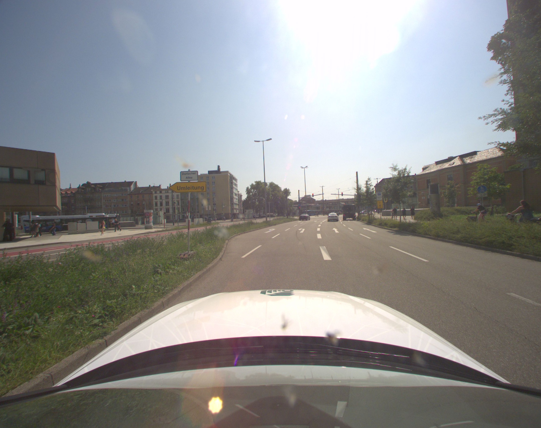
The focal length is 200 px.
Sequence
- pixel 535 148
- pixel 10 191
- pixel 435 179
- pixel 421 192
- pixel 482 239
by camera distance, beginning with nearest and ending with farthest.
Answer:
1. pixel 535 148
2. pixel 482 239
3. pixel 10 191
4. pixel 435 179
5. pixel 421 192

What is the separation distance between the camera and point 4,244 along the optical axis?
1475 cm

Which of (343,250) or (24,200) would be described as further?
(24,200)

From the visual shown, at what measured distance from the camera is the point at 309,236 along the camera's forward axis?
13.6 m

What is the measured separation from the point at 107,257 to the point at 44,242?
16.0m

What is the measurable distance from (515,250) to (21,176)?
1218 inches

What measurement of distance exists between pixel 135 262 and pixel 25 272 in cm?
188

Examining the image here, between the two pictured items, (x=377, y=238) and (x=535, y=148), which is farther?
(x=377, y=238)

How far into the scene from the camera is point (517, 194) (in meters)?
21.3

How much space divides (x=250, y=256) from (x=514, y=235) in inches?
369

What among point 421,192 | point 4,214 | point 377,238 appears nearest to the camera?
point 377,238

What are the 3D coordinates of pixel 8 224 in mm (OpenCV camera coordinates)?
(-22535, 990, 17164)

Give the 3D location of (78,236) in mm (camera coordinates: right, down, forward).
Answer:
(-20701, 2489, 21422)

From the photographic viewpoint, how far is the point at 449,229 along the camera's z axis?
33.4ft

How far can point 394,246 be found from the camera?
362 inches

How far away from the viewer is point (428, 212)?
24049 millimetres

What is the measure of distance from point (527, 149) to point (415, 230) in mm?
7924

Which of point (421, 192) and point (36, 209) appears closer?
point (36, 209)

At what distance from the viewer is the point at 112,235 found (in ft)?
75.9

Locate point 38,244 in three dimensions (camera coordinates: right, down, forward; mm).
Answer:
(-16997, 2235, 14562)

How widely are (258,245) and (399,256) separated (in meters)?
6.13

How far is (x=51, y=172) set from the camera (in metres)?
17.9

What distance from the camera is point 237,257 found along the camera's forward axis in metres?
7.24
